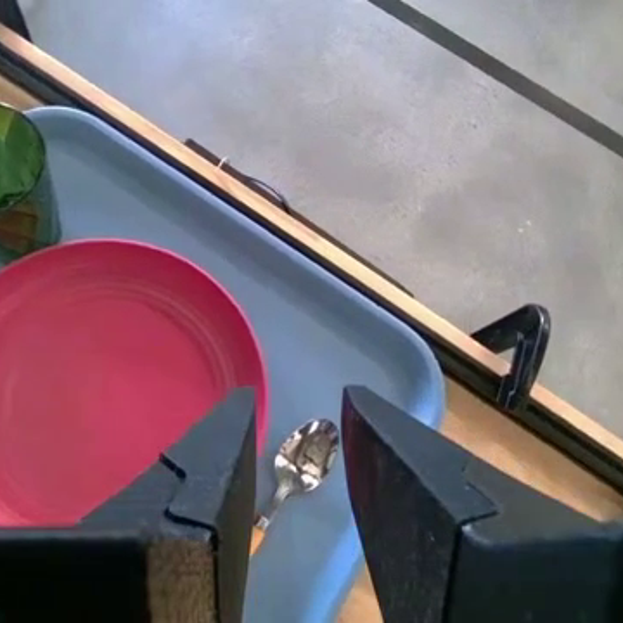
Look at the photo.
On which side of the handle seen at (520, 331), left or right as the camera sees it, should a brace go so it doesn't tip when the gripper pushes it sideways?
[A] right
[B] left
A
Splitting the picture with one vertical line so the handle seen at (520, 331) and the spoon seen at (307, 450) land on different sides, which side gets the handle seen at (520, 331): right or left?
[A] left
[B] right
B
